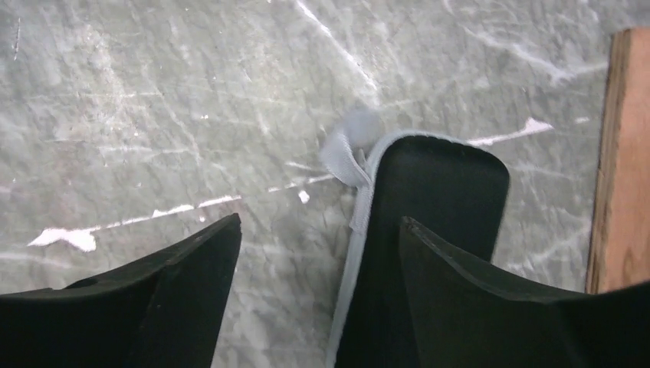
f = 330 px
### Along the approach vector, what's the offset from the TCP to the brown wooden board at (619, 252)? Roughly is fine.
About 32 mm

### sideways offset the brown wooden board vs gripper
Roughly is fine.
Right by 212 mm

